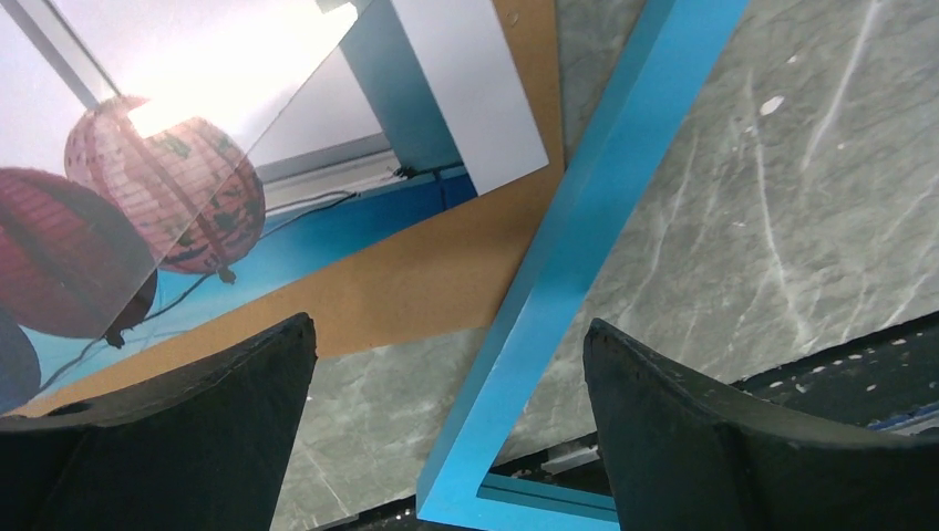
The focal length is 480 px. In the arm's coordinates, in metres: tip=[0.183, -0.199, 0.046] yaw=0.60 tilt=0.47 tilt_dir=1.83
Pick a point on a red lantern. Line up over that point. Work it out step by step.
Red lantern: pixel (177, 177)
Where the gripper would land: (437, 274)
Error right in the image: about -0.082 m
Error up in the image: about 0.041 m
Image right, in the arm's axes = (cos(yaw), sin(yaw)) = (cos(0.60), sin(0.60)) = (0.825, 0.565)
Image up, in the arm's axes = (-sin(yaw), cos(yaw)) = (-0.565, 0.825)
Move = error right * image right + error up * image up = -0.082 * (0.825, 0.565) + 0.041 * (-0.565, 0.825) = (-0.091, -0.013) m
New position = tip + move = (0.183, -0.199) + (-0.091, -0.013) = (0.092, -0.212) m
Distance to move = sqrt((-0.091)^2 + (-0.013)^2) = 0.092 m
Lined up before moving (within 0.02 m)? 0.092 >= 0.02, so no
